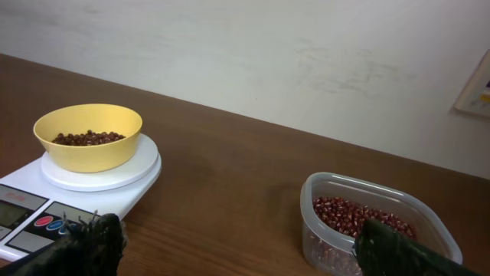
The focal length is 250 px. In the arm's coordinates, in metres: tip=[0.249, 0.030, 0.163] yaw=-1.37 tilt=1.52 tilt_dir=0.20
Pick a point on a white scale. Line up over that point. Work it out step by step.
White scale: pixel (47, 192)
Where the gripper would land: below the picture
Error right in the picture ≈ -0.207 m
Error up in the picture ≈ 0.153 m
Picture right, in the arm's axes = (cos(yaw), sin(yaw)) = (cos(-1.37), sin(-1.37)) = (0.199, -0.980)
Picture up, in the arm's axes = (-sin(yaw), cos(yaw)) = (0.980, 0.199)
Move = error right × picture right + error up × picture up = -0.207 × (0.199, -0.980) + 0.153 × (0.980, 0.199) = (0.109, 0.233) m
New position = tip + move = (0.249, 0.030) + (0.109, 0.233) = (0.358, 0.263) m
Distance to move = √(0.109² + 0.233²) = 0.257 m
Lined up already (within 0.02 m)? 0.257 ≥ 0.02, so no
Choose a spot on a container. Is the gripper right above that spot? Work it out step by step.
Container: pixel (327, 244)
Where the gripper would land: below the picture
Error right in the picture ≈ 0.104 m
Error up in the picture ≈ 0.102 m
Picture right, in the arm's axes = (cos(yaw), sin(yaw)) = (cos(-1.37), sin(-1.37)) = (0.199, -0.980)
Picture up, in the arm's axes = (-sin(yaw), cos(yaw)) = (0.980, 0.199)
Move = error right × picture right + error up × picture up = 0.104 × (0.199, -0.980) + 0.102 × (0.980, 0.199) = (0.121, -0.082) m
New position = tip + move = (0.249, 0.030) + (0.121, -0.082) = (0.370, -0.052) m
Distance to move = √(0.121² + (-0.082)²) = 0.146 m
Lined up (within 0.02 m)? 0.146 ≥ 0.02, so no
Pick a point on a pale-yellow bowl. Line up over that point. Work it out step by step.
Pale-yellow bowl: pixel (101, 118)
Where the gripper would land: below the picture
Error right in the picture ≈ -0.198 m
Error up in the picture ≈ 0.269 m
Picture right, in the arm's axes = (cos(yaw), sin(yaw)) = (cos(-1.37), sin(-1.37)) = (0.199, -0.980)
Picture up, in the arm's axes = (-sin(yaw), cos(yaw)) = (0.980, 0.199)
Move = error right × picture right + error up × picture up = -0.198 × (0.199, -0.980) + 0.269 × (0.980, 0.199) = (0.224, 0.248) m
New position = tip + move = (0.249, 0.030) + (0.224, 0.248) = (0.473, 0.278) m
Distance to move = √(0.224² + 0.248²) = 0.334 m
Lined up already (within 0.02 m)? 0.334 ≥ 0.02, so no
